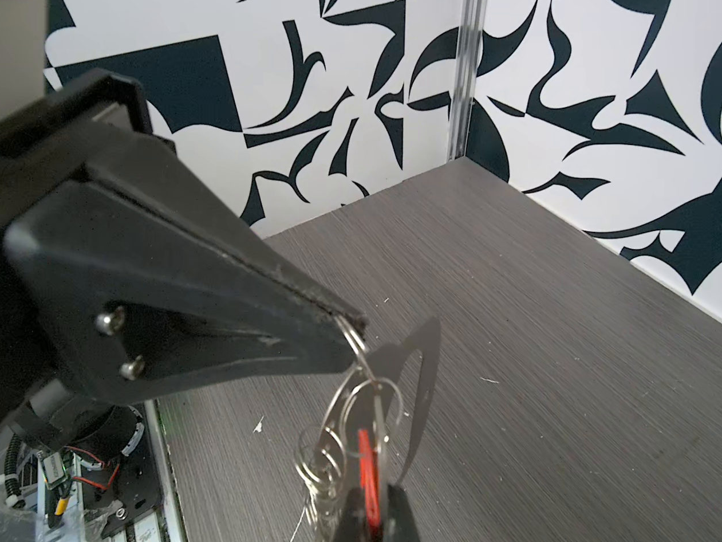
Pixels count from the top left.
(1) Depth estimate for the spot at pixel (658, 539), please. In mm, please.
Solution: 351 mm
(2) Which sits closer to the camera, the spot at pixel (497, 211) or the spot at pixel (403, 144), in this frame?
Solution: The spot at pixel (497, 211)
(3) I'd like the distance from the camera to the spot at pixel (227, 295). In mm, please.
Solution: 96 mm
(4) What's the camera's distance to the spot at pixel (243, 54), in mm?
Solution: 609 mm
